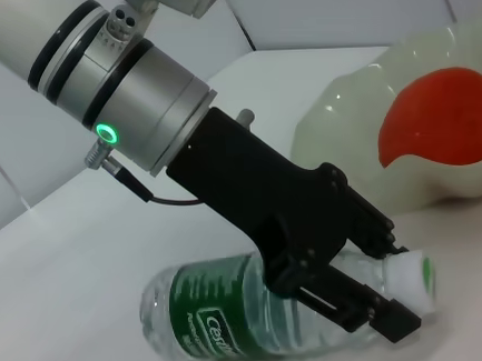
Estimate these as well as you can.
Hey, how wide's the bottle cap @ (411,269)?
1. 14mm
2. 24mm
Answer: 2
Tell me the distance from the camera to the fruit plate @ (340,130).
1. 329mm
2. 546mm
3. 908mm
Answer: 2
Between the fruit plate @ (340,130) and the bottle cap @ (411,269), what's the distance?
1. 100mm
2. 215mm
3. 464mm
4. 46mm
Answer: 2
